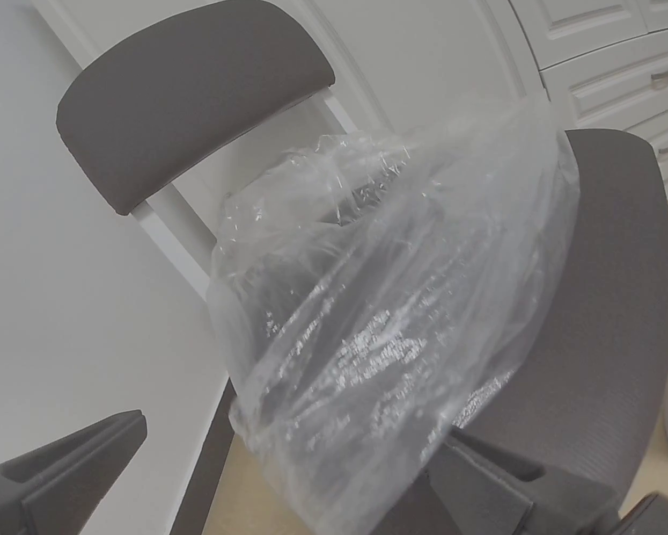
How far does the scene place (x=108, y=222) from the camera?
576 millimetres

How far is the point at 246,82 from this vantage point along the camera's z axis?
31.2 cm

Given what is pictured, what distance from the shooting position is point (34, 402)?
0.276m

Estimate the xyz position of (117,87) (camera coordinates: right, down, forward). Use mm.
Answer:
(-240, -220, 229)

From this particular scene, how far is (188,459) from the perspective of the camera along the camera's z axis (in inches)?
21.18

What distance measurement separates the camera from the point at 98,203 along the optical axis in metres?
0.555

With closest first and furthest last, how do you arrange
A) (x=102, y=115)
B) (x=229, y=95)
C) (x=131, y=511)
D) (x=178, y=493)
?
(x=102, y=115), (x=229, y=95), (x=131, y=511), (x=178, y=493)

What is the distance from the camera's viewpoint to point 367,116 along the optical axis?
1.627 ft

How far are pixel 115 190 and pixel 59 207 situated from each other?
459mm

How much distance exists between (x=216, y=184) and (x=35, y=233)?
0.436m

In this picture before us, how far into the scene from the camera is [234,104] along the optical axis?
1.007 feet

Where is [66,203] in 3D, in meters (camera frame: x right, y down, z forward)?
(-0.639, -0.169, 0.472)

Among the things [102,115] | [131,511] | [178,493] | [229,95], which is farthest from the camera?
[178,493]

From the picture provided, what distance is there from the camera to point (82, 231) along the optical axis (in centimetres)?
49.6

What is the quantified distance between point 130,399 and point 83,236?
1.363 ft

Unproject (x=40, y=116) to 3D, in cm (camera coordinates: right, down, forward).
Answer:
(-64.5, -36.9, 36.4)

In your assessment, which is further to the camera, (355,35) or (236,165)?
(236,165)

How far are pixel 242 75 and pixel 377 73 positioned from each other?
0.260 m

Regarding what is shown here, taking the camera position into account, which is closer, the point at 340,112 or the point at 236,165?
the point at 340,112

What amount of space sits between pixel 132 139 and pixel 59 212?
18.32 inches

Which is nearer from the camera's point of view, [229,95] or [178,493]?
[229,95]

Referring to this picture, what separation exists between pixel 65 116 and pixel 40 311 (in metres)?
0.418

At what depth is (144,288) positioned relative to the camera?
2.026 ft
